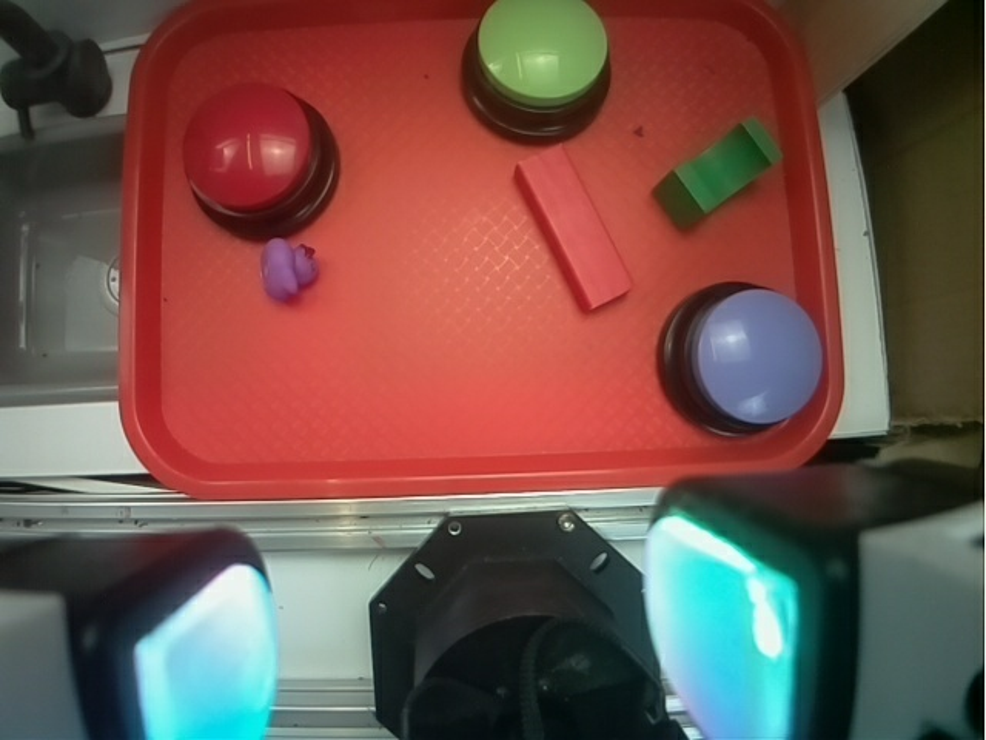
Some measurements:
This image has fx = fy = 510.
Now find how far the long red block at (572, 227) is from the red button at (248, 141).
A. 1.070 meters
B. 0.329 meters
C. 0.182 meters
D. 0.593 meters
C.
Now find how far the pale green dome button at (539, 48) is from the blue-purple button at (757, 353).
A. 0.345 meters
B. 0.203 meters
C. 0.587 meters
B.
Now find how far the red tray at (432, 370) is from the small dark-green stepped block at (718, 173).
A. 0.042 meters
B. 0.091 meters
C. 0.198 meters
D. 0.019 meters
C.
